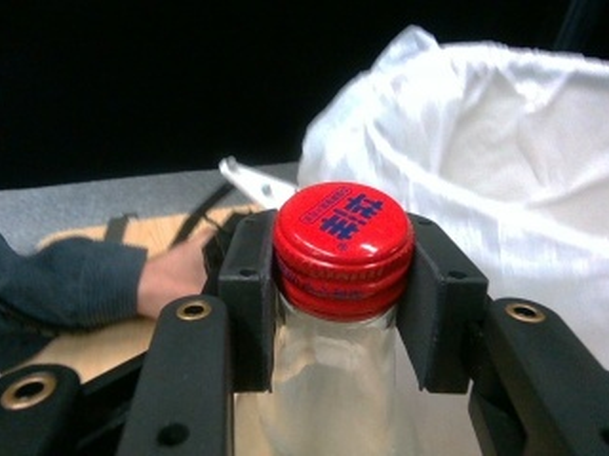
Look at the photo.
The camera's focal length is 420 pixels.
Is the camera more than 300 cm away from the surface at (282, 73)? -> No
